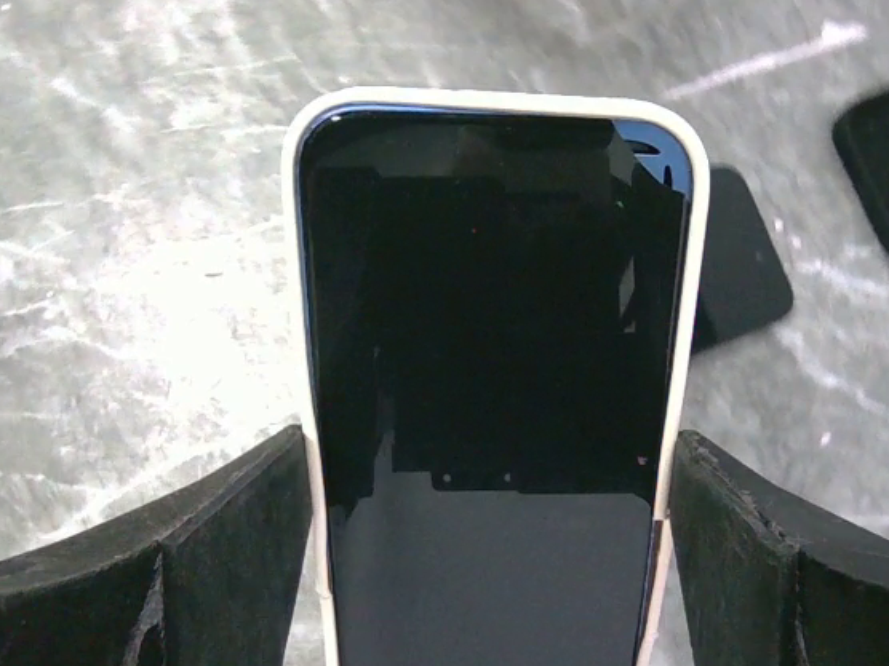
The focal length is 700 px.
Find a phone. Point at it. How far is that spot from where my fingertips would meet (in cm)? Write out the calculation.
Where the fingertips would meet: pixel (497, 448), depth: about 14.9 cm
Phone: pixel (494, 211), depth: about 12.2 cm
Forward = object depth - fingertip depth = 12.2 - 14.9 = -2.7 cm
Right of the fingertips: about 0.1 cm
Down from the fingertips: about -4.5 cm
Distance = sqrt(forward^2 + right^2 + down^2) = sqrt((-2.7)^2 + 0.1^2 + (-4.5)^2) = 5.2 cm
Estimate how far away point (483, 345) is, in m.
0.130
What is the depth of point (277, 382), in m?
0.281
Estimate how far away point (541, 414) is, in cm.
13.6
